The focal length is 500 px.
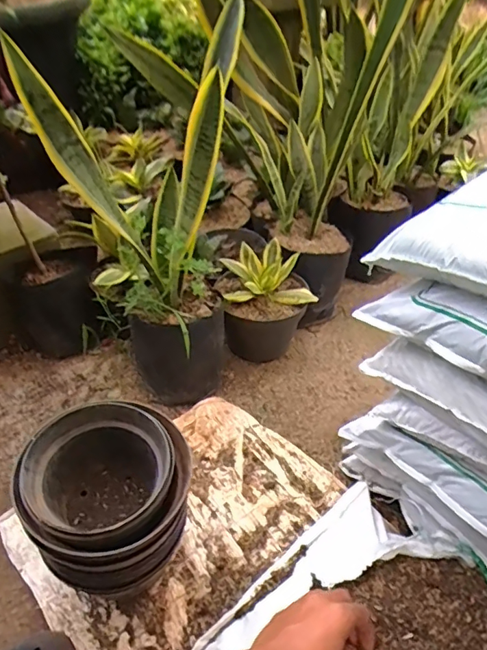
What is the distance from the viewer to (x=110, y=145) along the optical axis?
1353mm

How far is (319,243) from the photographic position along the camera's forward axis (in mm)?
991

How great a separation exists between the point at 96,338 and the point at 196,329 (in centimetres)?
24.2

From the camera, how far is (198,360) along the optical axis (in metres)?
0.842

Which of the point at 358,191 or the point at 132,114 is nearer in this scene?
the point at 358,191

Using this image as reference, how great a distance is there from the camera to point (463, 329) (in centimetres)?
50.4

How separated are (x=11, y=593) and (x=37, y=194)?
100.5 cm

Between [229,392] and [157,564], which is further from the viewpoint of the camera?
[229,392]

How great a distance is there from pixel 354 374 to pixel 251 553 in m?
0.396

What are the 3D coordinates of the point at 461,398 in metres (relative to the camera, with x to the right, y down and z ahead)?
(0.239, 0.081, 0.545)

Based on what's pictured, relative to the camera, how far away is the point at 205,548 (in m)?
0.692

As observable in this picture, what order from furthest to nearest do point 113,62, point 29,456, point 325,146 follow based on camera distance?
point 113,62 > point 325,146 > point 29,456

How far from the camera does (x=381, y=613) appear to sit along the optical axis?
54.4cm

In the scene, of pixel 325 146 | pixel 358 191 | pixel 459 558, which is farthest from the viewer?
pixel 358 191

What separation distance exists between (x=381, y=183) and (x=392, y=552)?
0.781 meters

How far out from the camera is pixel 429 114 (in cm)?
117.7

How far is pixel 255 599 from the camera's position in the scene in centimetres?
60.7

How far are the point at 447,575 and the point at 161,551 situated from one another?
36.3cm

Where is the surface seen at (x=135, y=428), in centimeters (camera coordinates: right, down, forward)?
(-12.5, 12.0, 57.2)

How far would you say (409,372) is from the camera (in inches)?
23.56

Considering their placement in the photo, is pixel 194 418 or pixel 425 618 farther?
pixel 194 418

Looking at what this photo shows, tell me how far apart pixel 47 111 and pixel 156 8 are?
44.32 inches

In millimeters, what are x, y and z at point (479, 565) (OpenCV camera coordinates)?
(303, 309, 632)
